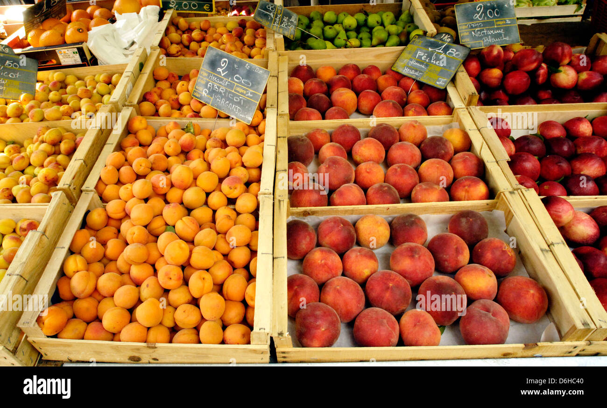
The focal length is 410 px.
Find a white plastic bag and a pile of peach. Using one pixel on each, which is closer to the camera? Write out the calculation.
White plastic bag: pixel (123, 36), depth ≈ 108.0 cm
Pile of peach: pixel (408, 270), depth ≈ 60.0 cm
Comparison: 60.0 < 108.0
Answer: pile of peach
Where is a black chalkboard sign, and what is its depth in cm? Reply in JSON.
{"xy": [431, 60], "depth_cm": 91.7}
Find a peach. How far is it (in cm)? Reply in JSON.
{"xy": [484, 323], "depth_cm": 53.7}
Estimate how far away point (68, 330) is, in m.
0.521
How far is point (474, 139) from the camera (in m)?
0.769
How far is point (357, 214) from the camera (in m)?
0.682
